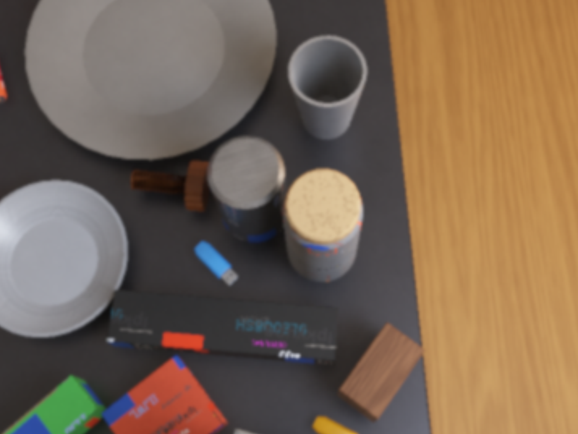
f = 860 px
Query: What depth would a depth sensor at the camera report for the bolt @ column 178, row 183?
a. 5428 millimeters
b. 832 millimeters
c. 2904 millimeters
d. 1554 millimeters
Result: b
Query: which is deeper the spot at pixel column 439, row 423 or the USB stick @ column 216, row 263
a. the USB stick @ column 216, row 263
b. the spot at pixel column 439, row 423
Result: b
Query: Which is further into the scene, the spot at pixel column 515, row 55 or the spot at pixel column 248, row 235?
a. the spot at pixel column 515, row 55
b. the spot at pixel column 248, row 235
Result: a
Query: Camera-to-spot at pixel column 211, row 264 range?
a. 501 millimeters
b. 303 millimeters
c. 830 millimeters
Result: c
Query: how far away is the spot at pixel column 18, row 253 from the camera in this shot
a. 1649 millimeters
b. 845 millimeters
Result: b
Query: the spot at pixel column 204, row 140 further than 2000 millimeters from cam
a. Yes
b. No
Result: b
